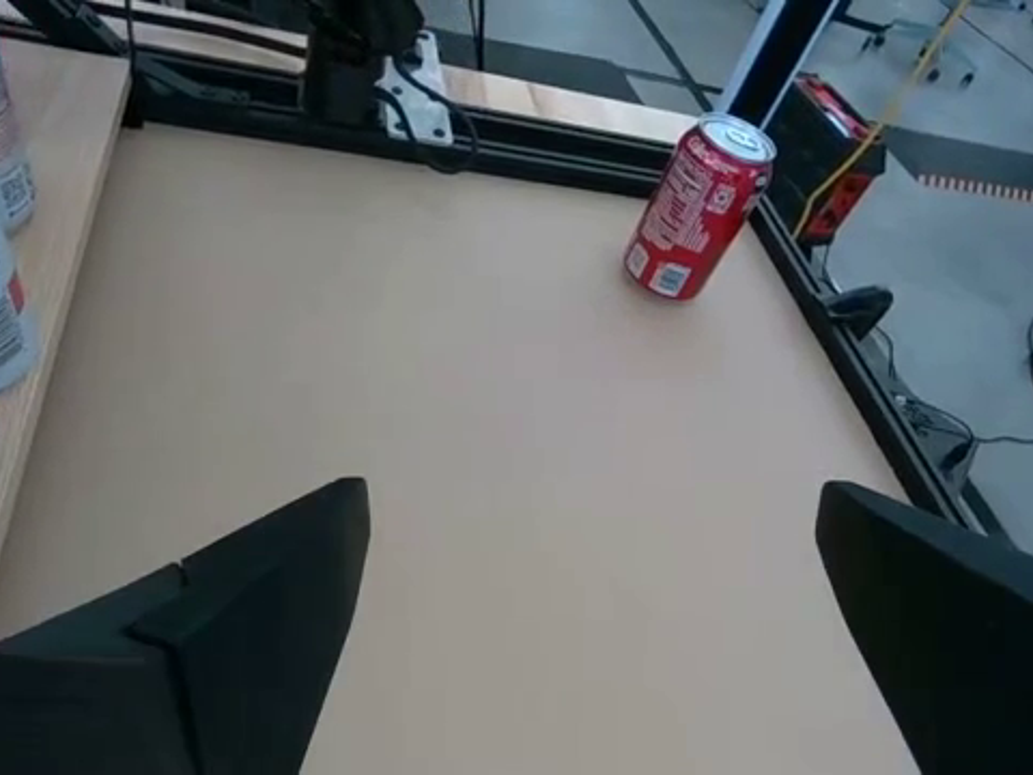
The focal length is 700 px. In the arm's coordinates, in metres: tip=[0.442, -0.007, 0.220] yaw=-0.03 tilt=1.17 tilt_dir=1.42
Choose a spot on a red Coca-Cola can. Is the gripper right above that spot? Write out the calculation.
Red Coca-Cola can: at (717, 179)
Where the gripper would land: below the picture
Offset right in the picture ≈ 0.139 m
Offset up in the picture ≈ 0.349 m
Picture right, in the arm's axes = (cos(yaw), sin(yaw)) = (cos(-0.03), sin(-0.03)) = (1.000, -0.030)
Picture up, in the arm's axes = (-sin(yaw), cos(yaw)) = (0.030, 1.000)
Move = offset right * picture right + offset up * picture up = 0.139 * (1.000, -0.030) + 0.349 * (0.030, 1.000) = (0.149, 0.345) m
New position = tip + move = (0.442, -0.007) + (0.149, 0.345) = (0.591, 0.338) m
Length of the move = sqrt(0.149^2 + 0.345^2) = 0.376 m
Lined up (within 0.02 m)? 0.376 >= 0.02, so no
